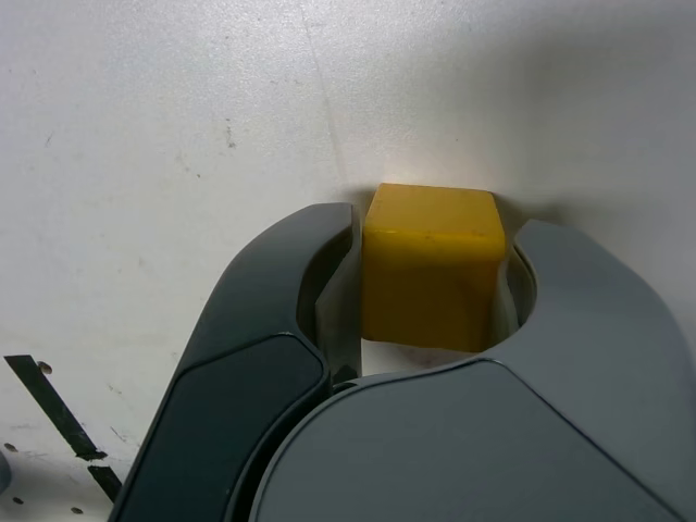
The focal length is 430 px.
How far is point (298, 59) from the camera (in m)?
0.131
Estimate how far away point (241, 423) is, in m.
0.063
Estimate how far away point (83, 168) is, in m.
0.167
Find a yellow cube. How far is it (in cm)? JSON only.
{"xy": [433, 239], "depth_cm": 11.0}
